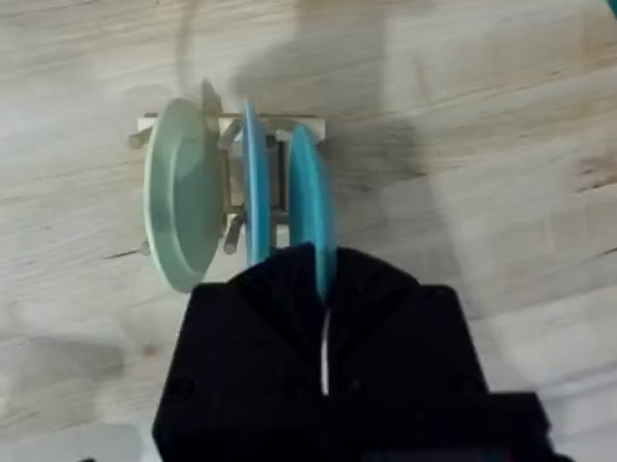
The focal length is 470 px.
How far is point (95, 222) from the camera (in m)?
0.35
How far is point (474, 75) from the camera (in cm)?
33.9
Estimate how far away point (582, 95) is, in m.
0.35
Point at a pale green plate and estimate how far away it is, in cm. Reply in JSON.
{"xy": [183, 162], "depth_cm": 25.0}
